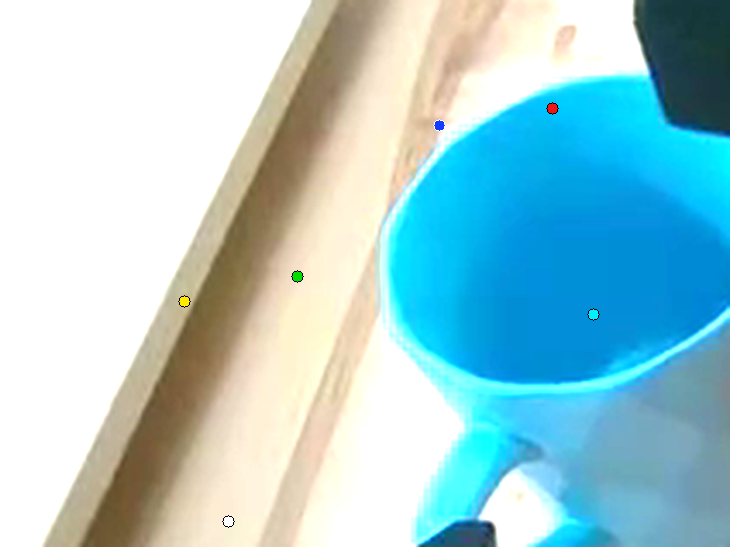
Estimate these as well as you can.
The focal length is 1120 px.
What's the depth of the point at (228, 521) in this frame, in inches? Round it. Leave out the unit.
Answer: 14
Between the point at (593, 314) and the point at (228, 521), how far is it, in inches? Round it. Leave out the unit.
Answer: 5
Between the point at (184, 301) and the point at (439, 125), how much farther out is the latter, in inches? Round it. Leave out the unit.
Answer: 2
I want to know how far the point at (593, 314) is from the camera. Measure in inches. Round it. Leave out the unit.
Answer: 12
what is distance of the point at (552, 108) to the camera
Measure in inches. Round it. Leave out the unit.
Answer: 10
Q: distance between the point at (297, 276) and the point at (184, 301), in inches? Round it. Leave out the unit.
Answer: 2
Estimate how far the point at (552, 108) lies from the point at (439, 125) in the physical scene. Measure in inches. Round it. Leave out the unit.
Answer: 6
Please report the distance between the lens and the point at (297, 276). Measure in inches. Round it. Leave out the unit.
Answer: 16
